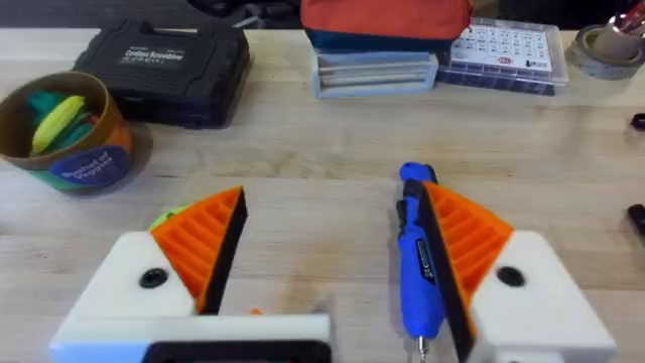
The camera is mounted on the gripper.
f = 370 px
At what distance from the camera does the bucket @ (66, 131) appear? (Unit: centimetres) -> Approximately 43.0 cm.
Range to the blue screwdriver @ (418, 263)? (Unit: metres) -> Close to 0.384 m.
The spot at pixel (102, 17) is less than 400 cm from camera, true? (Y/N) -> Y
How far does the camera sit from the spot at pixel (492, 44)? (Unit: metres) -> It's roughly 0.574 m from the lens.
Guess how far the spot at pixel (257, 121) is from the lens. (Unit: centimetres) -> 54.7 cm from the camera.
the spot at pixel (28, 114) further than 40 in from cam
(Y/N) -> N
